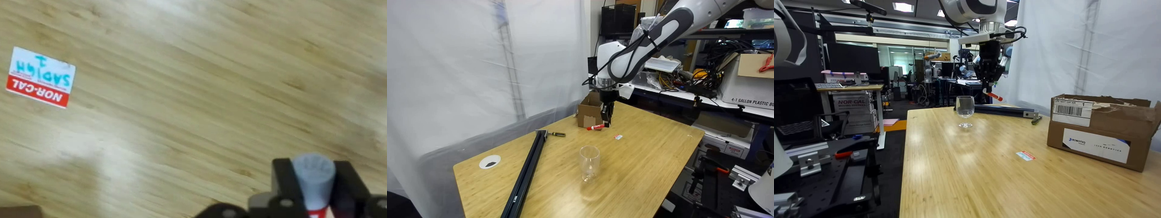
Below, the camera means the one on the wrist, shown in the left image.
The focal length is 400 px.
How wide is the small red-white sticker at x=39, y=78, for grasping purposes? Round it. Just about 2 inches.
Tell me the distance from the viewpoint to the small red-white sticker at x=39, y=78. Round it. It's 13 inches away.
